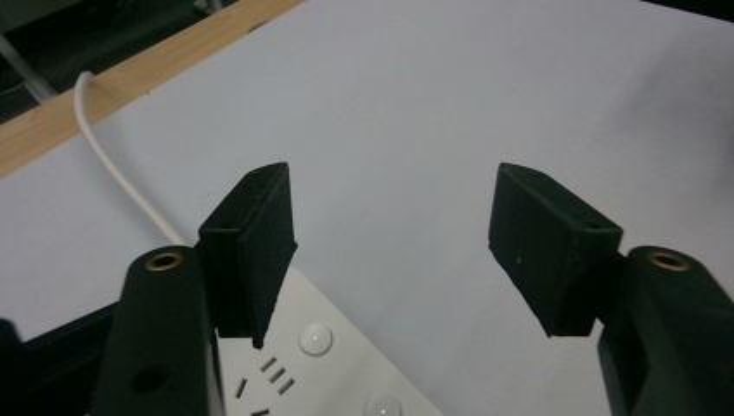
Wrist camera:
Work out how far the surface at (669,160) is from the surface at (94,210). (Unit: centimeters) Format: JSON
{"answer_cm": 40.9}
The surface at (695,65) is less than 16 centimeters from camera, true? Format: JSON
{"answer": false}
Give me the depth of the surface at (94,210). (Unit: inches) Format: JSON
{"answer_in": 10.1}
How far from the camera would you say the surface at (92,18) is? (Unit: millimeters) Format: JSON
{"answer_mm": 1578}
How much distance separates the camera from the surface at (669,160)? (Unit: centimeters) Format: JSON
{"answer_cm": 27.0}
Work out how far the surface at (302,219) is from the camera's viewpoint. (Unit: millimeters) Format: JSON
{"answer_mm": 250}
